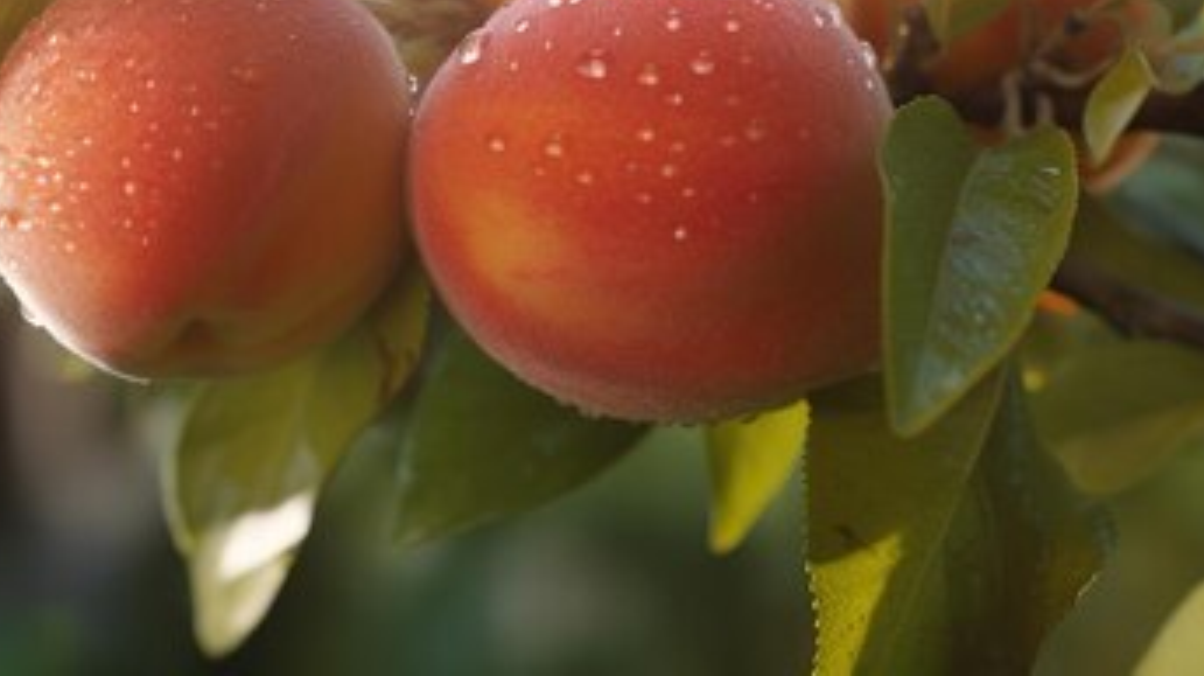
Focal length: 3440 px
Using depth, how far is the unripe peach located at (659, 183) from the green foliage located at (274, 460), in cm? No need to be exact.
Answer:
Approx. 14 cm
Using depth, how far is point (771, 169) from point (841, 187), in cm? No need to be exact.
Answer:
Approx. 1 cm
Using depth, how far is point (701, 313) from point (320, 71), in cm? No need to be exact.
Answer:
Approx. 6 cm
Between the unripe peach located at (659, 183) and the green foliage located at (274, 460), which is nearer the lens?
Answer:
The unripe peach
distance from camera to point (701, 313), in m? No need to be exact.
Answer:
Approx. 0.44 m
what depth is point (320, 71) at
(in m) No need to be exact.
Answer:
Approx. 0.46 m
